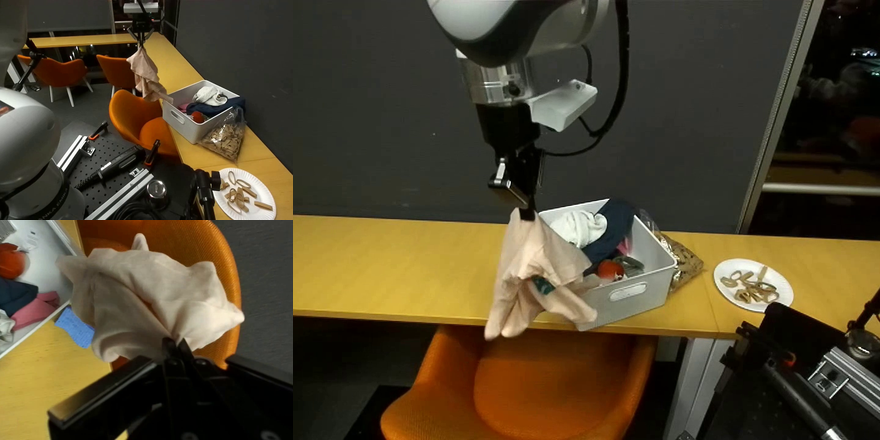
### Tell me the distance between the camera and point x=11, y=365. I need it in inches. Use a full sentence.
The estimated depth of point x=11, y=365 from the camera is 24.6 inches.

### Estimate how far from the lens the pink cloth located at x=36, y=310 is. I need it in inches. Use a full sentence.
Relative to the camera, the pink cloth located at x=36, y=310 sits at a depth of 21.1 inches.

### How far away does the small blue cloth located at x=76, y=326 sit from the point where this was shot? I need it in inches. Use a full sentence.
The photo places the small blue cloth located at x=76, y=326 at a depth of 22.7 inches.

